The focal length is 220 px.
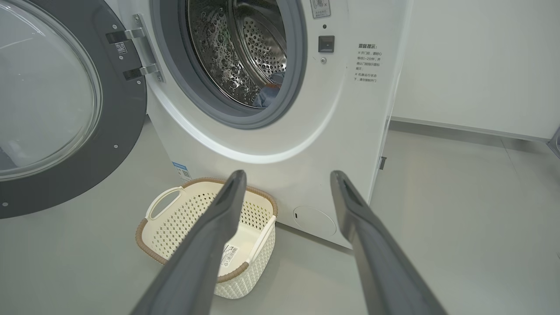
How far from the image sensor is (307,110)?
14.68 inches

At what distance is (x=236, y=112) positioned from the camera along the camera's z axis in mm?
484

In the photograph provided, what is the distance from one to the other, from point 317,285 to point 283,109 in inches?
15.76

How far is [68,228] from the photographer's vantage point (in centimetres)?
66.7

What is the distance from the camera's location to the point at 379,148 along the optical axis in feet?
1.122

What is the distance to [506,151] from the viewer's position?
2.678ft

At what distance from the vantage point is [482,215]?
23.63 inches

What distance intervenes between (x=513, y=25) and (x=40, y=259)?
155.8cm

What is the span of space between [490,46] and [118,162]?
1.118m

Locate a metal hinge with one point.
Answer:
(148, 54)

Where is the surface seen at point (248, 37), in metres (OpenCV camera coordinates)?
(-0.100, -0.440, 0.697)

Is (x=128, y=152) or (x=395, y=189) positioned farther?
(x=395, y=189)

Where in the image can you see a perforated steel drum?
(227, 57)

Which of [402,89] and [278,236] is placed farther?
[402,89]

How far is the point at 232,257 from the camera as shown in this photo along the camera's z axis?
554 millimetres

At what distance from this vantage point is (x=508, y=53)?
0.639 metres

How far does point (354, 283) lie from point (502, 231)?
45.1 cm

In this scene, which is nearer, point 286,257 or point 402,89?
point 286,257

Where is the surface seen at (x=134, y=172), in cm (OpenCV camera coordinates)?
(-60.0, 0.0, 88.2)
